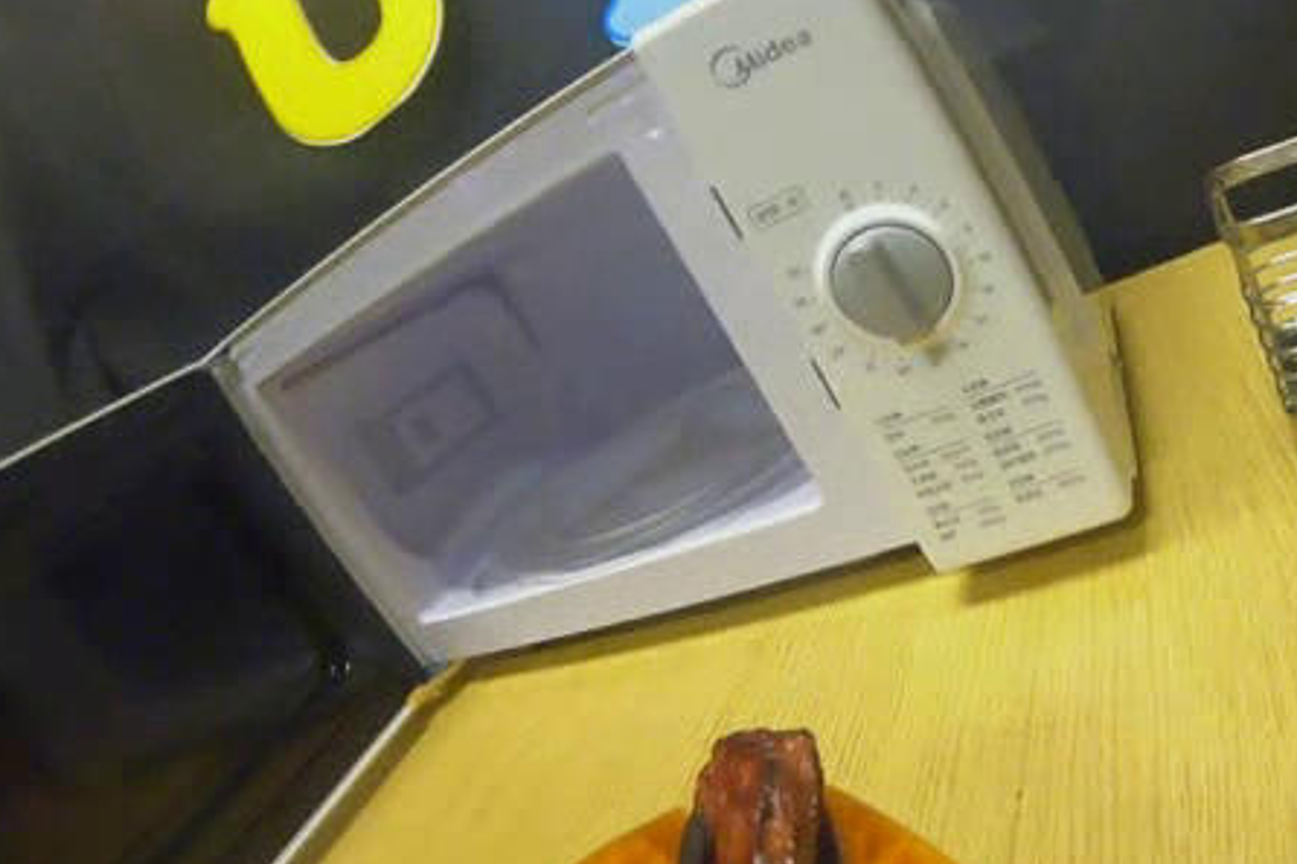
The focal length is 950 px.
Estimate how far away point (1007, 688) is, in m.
0.27
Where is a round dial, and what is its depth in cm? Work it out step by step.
Location: (888, 269)
Edge pixels: (827, 239), (957, 304)
Size in pixels = √((957 − 827)² + (304 − 239)²) = 145 px
True size ≈ 4.5 cm
Depth = focal length × true size / size in pixels = 950 × 4.5 / 145 = 29.5 cm
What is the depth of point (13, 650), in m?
0.30
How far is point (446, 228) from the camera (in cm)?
34.8
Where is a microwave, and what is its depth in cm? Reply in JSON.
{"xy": [760, 205], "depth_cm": 28.3}
